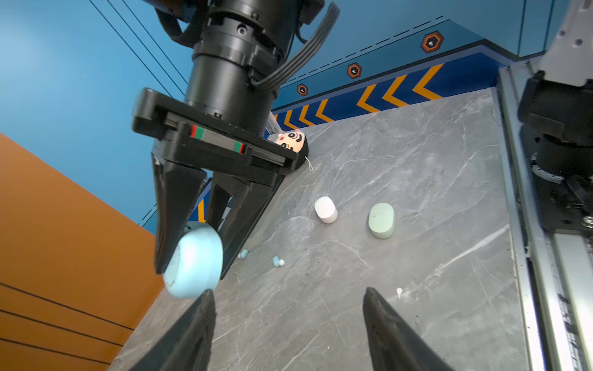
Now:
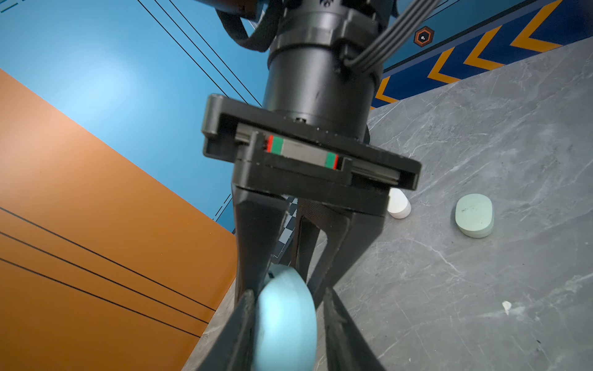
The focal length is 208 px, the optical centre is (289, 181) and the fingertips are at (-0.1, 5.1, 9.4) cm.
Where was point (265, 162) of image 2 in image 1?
[190, 144]
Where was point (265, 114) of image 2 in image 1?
[190, 109]
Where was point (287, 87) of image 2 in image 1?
[206, 85]
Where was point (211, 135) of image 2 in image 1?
[144, 119]
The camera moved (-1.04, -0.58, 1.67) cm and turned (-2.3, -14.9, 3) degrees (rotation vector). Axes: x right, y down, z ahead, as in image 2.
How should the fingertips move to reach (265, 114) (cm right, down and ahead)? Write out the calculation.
In image 1: (190, 109)
Lens distortion: small
Without the rotation = (190, 109) rotated by (2.3, 14.9, -3) degrees = (246, 110)
Shift in x = 246 - 265 = -19 px
Pixels from centre = 246 - 289 = -43 px
Depth = (focal length * move right - pixels from centre * move ahead) / shift = (208 * (-1.04) - (-43) * 1.67) / (-19) = (-216.32 - (-71.81)) / (-19) = -144.51 / (-19) = 7.6 cm
Right of the camera = (x - centre x) * depth / focal length = (265 - 289) * 7.6 / 208 = -0.9 cm
Down from the camera = (y - centre y) * depth / focal length = (114 - 181) * 7.6 / 208 = -2.4 cm
From the fingertips = (right, down, depth) - fingertips = (-0.9, -2.4, 7.6) - (-0.1, 5.1, 9.4) = (-0.8, -7.5, -1.8) cm
Would the fingertips close on that exact spot? no
